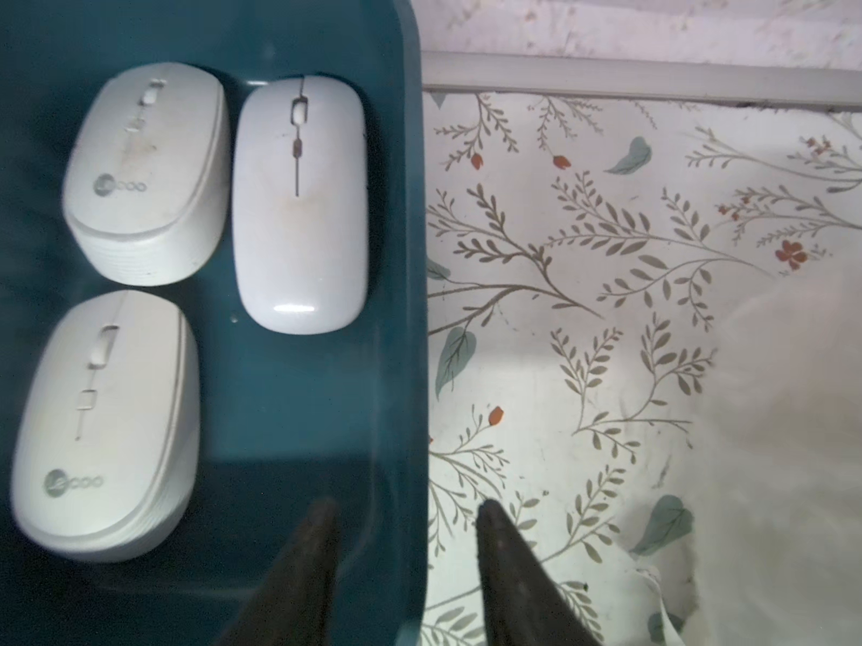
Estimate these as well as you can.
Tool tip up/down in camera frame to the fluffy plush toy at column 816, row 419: up
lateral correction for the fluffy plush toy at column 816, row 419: 7.6 centimetres to the right
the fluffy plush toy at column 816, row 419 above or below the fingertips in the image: above
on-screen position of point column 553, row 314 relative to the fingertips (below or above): above
